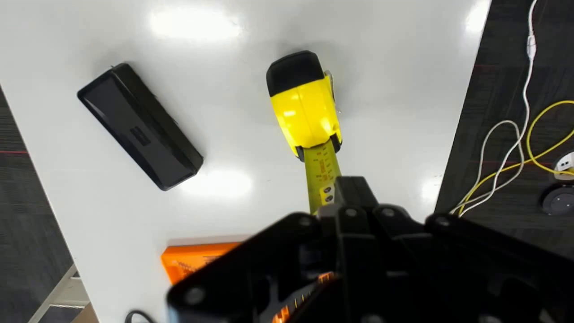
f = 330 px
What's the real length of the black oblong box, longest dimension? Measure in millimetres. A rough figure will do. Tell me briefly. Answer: Probably 118 mm.
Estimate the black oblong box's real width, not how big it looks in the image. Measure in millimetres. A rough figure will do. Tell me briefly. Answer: About 53 mm, judging by the image.
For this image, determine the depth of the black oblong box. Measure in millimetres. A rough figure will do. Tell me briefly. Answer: Close to 292 mm.
